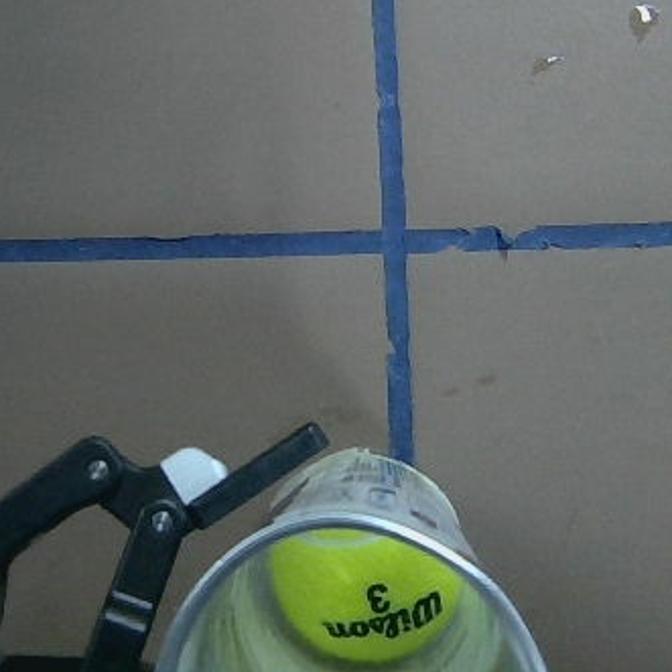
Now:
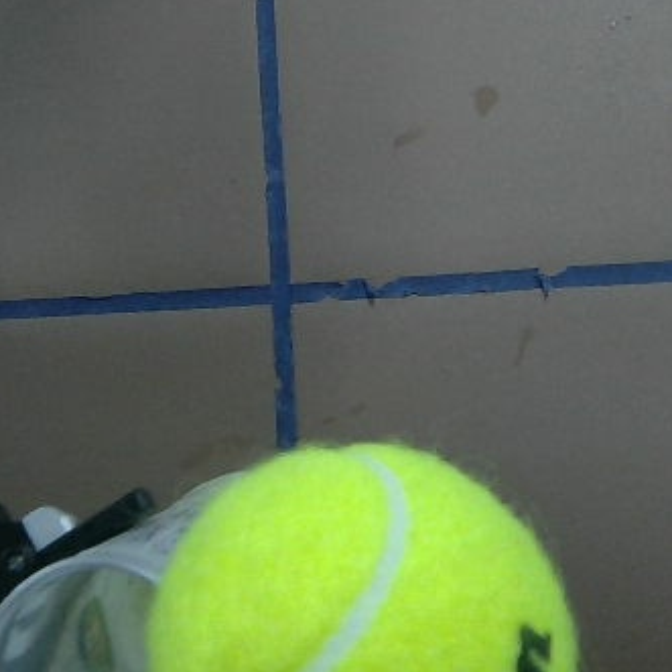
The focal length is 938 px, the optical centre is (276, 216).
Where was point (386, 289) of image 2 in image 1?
[522, 239]
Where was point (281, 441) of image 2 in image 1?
[393, 415]
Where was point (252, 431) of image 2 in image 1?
[358, 402]
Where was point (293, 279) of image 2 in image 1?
[410, 223]
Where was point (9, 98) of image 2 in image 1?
out of view
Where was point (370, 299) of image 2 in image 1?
[503, 251]
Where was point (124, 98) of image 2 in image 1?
[202, 0]
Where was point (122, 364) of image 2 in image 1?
[198, 319]
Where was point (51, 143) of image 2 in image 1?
[110, 50]
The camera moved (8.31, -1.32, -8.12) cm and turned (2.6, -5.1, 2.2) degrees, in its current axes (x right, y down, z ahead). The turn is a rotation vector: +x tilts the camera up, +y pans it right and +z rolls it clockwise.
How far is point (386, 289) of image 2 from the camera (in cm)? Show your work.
Same point in image 1: (522, 239)
Lens distortion: small
Corrected for the turn = (522, 239) rotated by (-2.6, 5.1, -2.2) degrees = (616, 272)
Parallax in x = 616 - 386 = 230 px
Pixels from centre = 616 - 276 = 340 px
Depth = (focal length · move right - pixels from centre · move ahead) / parallax = (938 · 8.31 - 340 · (-8.12)) / 230 = (7794.78 - (-2760.8)) / 230 = 10555.58 / 230 = 45.9 cm
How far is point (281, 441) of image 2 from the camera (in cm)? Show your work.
Same point in image 1: (393, 415)
Lens distortion: small
Corrected for the turn = (393, 415) rotated by (-2.6, 5.1, -2.2) degrees = (489, 457)
Parallax in x = 489 - 281 = 208 px
Pixels from centre = 489 - 276 = 213 px
Depth = (focal length · move right - pixels from centre · move ahead) / parallax = (938 · 8.31 - 213 · (-8.12)) / 208 = (7794.78 - (-1729.56)) / 208 = 9524.34 / 208 = 45.8 cm
